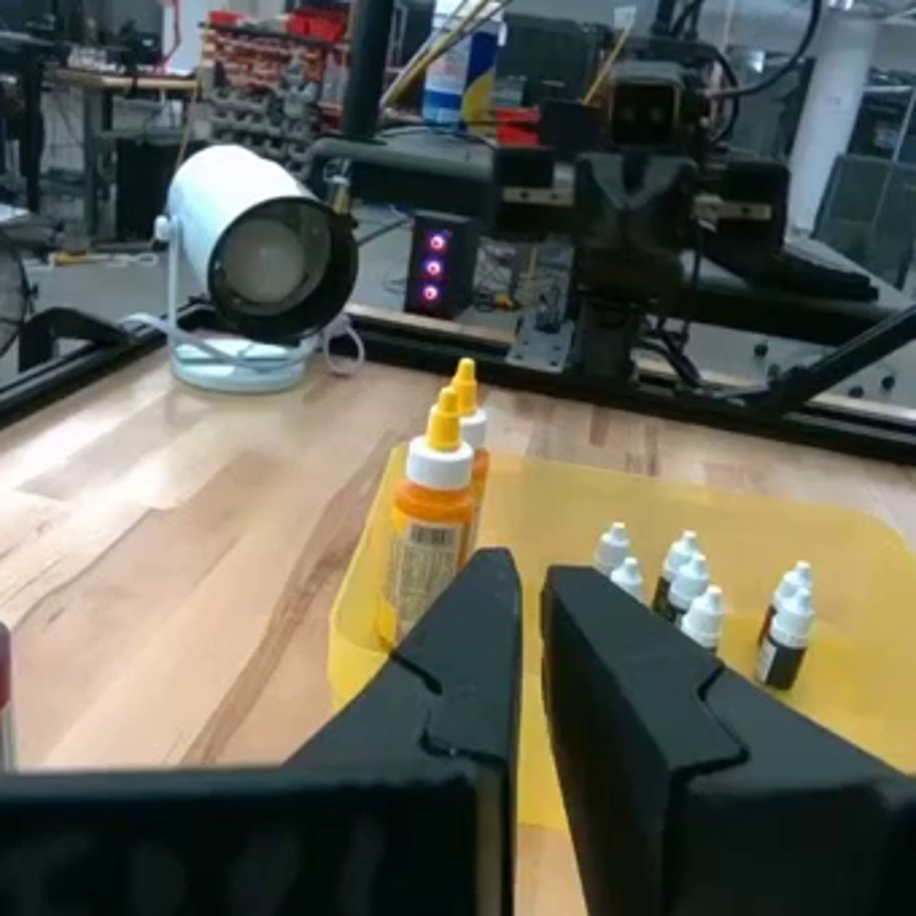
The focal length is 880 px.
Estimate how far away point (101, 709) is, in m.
0.352
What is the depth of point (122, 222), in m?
3.526
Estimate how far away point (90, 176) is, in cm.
348.6
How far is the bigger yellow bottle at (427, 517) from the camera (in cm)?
36.9
